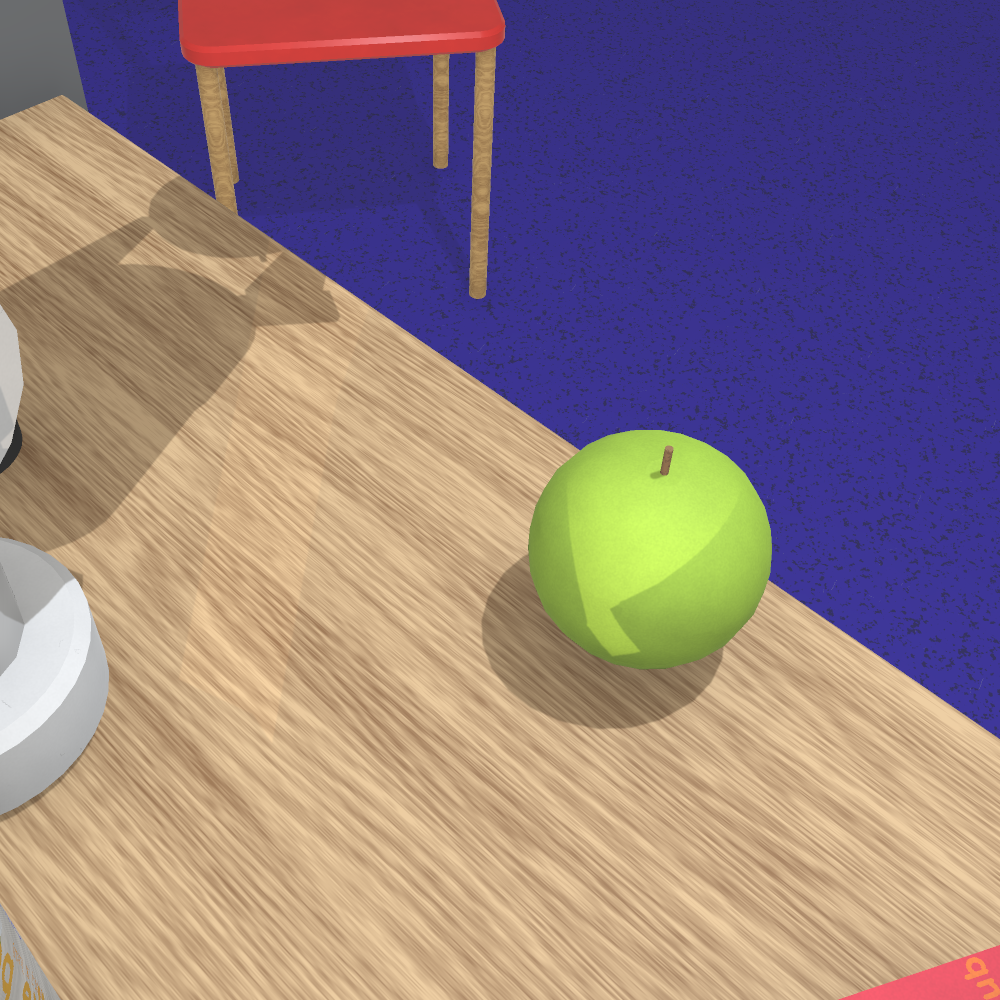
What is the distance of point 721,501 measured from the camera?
1.178 feet

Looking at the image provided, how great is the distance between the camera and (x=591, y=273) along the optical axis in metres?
2.055

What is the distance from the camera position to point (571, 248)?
2099 mm

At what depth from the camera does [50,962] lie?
0.328 m

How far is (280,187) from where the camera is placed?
2184mm

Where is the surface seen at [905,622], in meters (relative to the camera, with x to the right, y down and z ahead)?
(0.528, 0.160, 1.591)

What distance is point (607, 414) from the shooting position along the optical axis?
5.999 ft

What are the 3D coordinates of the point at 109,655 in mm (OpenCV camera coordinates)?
(-126, 50, 394)

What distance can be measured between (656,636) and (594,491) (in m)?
0.046

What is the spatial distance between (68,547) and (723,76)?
2347 mm

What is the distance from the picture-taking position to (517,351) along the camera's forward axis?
1915mm

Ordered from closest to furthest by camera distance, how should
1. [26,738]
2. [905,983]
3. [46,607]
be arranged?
[905,983]
[26,738]
[46,607]

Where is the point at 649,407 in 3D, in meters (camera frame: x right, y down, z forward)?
(0.225, -0.139, 1.842)

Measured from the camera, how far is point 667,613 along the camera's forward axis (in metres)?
0.354

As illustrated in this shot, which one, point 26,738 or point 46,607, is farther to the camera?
point 46,607

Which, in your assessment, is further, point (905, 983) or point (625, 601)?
point (625, 601)

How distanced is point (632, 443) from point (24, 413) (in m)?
0.241

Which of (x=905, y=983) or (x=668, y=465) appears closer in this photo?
(x=905, y=983)

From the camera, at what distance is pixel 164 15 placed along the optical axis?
2584mm

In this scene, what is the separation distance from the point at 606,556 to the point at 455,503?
103mm

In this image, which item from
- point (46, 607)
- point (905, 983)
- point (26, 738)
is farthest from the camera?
point (46, 607)

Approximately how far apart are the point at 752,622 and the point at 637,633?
0.233 ft
